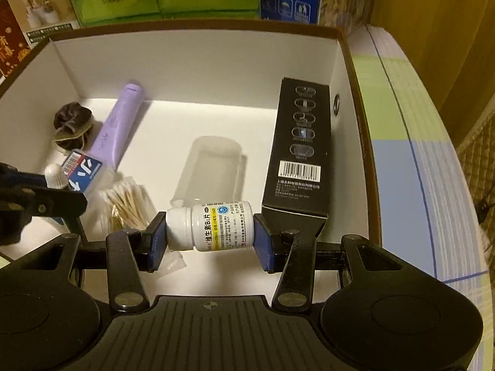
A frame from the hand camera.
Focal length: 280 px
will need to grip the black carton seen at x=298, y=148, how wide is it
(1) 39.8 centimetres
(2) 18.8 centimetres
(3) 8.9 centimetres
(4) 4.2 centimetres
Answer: (4)
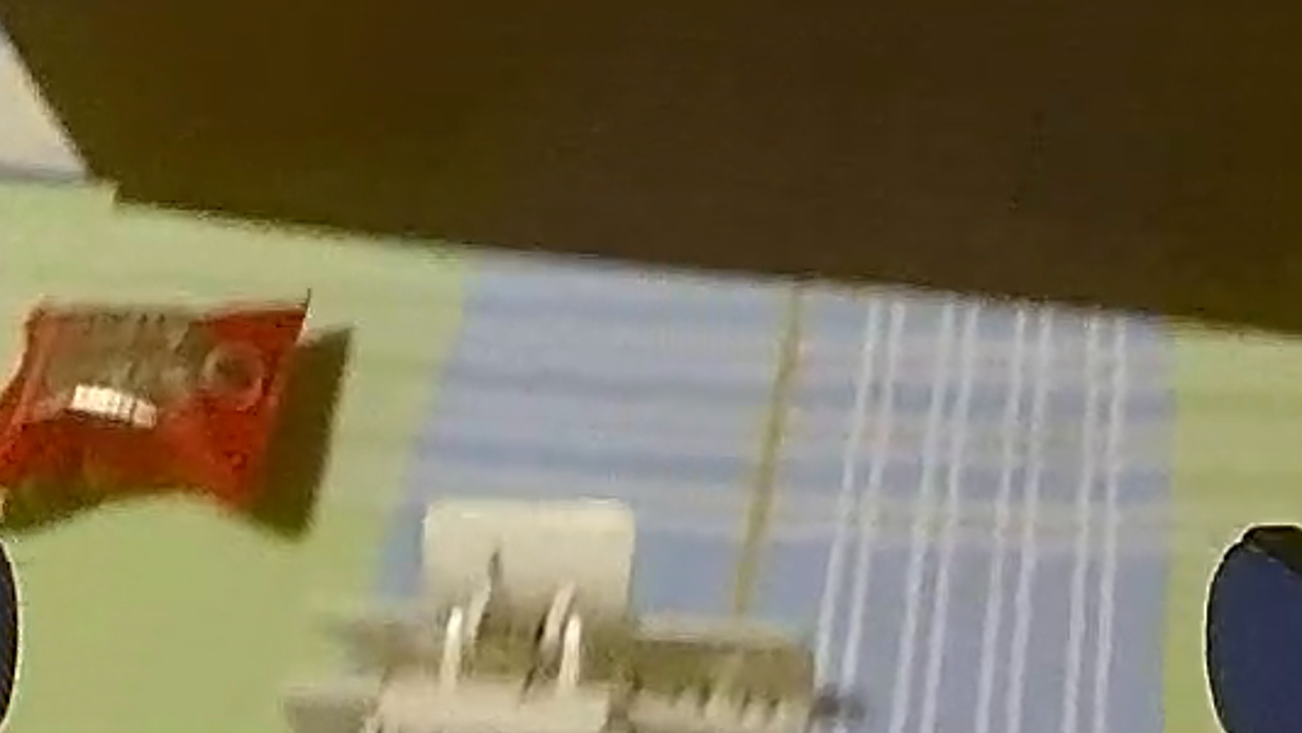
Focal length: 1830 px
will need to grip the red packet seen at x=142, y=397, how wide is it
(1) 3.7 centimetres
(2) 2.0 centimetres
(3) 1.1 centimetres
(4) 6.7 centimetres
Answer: (1)
